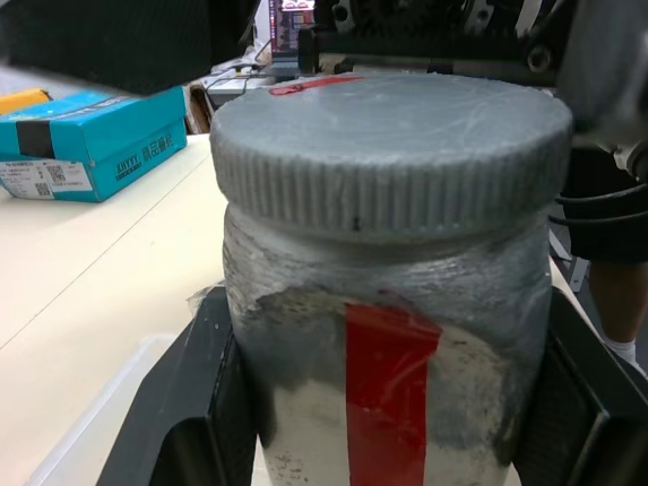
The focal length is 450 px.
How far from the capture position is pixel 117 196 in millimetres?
599

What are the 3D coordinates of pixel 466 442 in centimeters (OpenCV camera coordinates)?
(2.1, 3.0, 6.6)

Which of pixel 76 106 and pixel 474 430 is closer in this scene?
pixel 474 430

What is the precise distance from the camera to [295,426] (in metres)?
0.069

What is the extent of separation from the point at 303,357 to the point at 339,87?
0.054 meters

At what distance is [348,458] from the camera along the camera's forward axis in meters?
0.068

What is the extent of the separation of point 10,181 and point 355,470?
704 millimetres

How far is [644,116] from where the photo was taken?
0.065 meters

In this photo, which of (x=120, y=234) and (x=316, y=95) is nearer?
(x=316, y=95)

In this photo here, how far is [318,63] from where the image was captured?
0.112 m

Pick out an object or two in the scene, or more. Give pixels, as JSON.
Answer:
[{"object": "clear box", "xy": [94, 432]}]

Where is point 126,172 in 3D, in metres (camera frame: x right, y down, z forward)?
(-0.279, -0.100, 0.625)

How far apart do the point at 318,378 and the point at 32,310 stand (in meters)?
0.403

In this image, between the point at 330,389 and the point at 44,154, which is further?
the point at 44,154

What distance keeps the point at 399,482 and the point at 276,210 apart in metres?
0.047

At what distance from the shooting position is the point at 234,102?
72 mm

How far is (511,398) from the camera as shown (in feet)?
0.211

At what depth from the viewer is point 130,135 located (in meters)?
0.631
